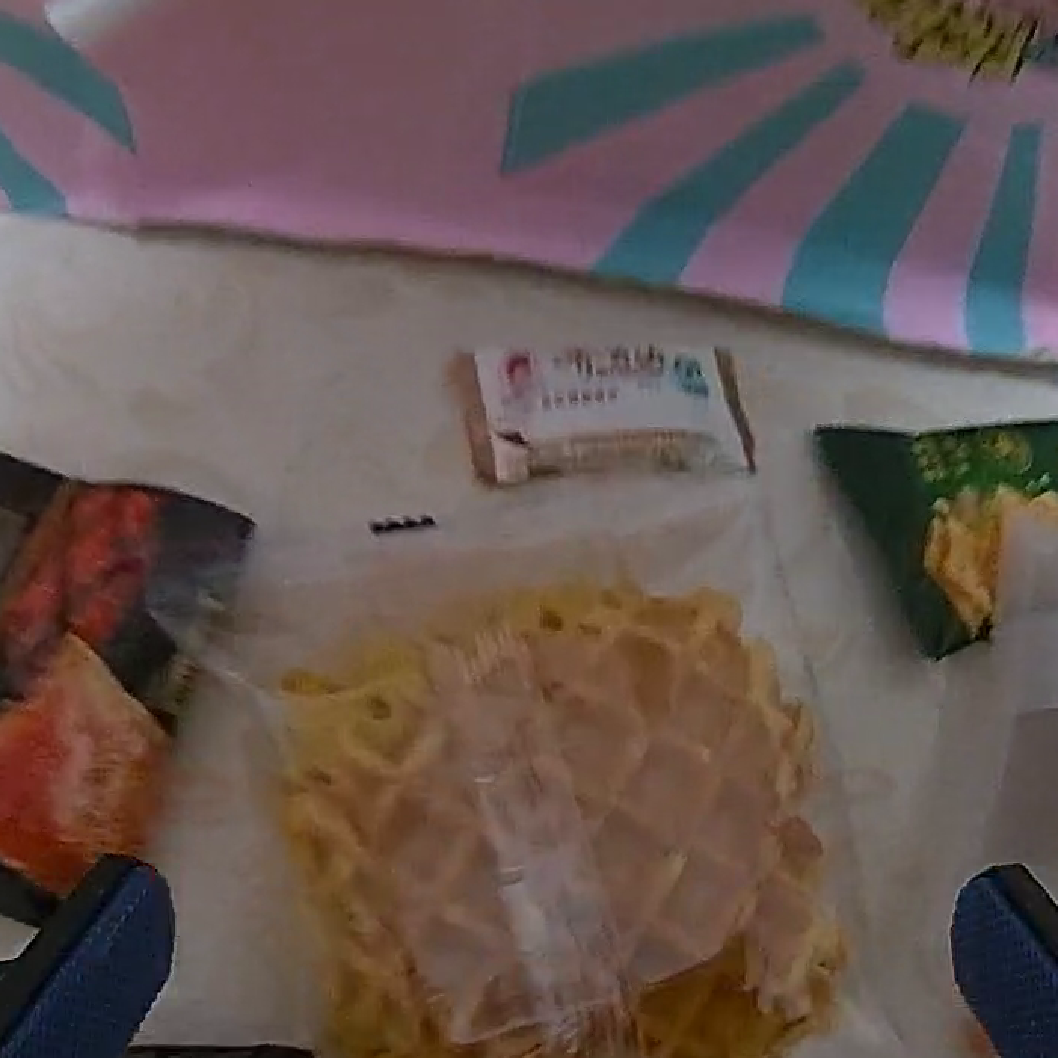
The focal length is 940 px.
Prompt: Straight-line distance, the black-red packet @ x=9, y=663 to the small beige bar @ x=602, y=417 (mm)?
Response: Around 115 mm.

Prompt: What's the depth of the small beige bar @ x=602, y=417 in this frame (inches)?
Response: It's 6.9 in away.

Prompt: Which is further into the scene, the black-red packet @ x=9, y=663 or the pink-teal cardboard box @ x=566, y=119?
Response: The pink-teal cardboard box, by depth.

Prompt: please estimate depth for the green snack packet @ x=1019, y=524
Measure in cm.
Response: I'd estimate 17.6 cm.

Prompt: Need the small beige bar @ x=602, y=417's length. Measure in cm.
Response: 5.5 cm end to end.

